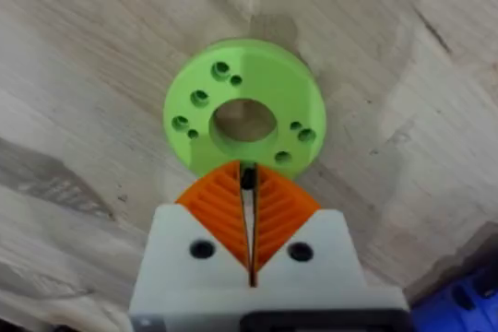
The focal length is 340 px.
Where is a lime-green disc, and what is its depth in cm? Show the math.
Location: (244, 69)
Opposite edges: (164, 106), (324, 109)
Apparent size = sqrt((324 - 164)^2 + (109 - 106)^2) = 160 px
True size: about 8.3 cm
Distance from the camera = focal length * true size / apparent size = 340 * 8.3 / 160 = 17.6 cm
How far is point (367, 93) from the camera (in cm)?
18.6
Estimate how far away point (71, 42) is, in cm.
18.2
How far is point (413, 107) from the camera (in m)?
0.188
